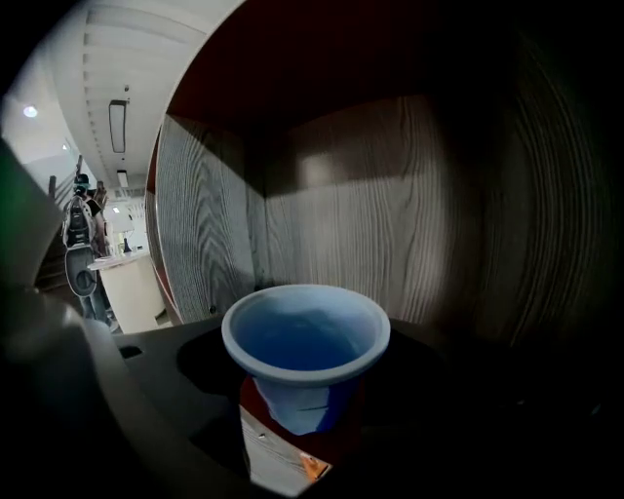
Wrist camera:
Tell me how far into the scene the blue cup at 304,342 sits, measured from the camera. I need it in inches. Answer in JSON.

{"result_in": 4.0}

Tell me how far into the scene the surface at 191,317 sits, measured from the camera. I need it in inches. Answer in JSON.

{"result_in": 4.7}

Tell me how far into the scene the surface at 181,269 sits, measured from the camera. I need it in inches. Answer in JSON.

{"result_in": 4.5}

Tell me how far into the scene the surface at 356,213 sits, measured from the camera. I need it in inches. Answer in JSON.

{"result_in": 5.7}

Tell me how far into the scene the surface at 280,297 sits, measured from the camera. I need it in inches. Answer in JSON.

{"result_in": 3.7}

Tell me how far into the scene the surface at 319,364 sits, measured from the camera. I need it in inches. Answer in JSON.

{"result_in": 4.1}

